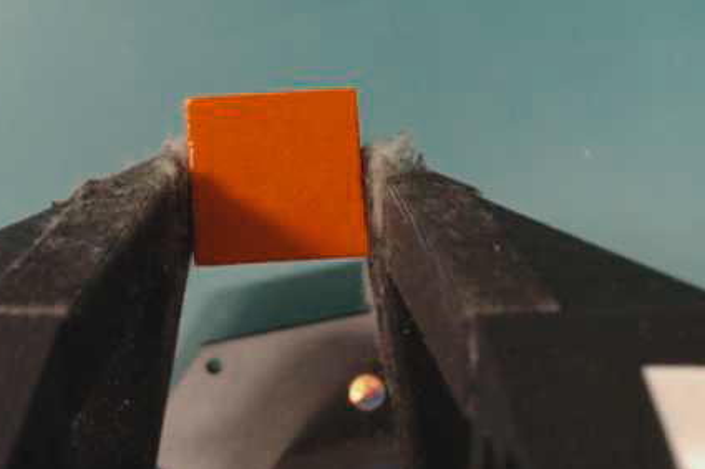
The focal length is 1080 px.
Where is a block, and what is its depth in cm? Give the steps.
Location: (277, 184)
Opposite edges: (192, 182), (360, 172)
Span in pixels = √((360 − 192)² + (182 − 172)²) = 168 px
Physical span ≈ 2.5 cm
Depth = focal length × physical span ÷ span in pixels = 1080 × 2.5 ÷ 168 = 16.1 cm
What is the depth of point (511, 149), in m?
0.349
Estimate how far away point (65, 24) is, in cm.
36.1
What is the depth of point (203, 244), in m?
0.156
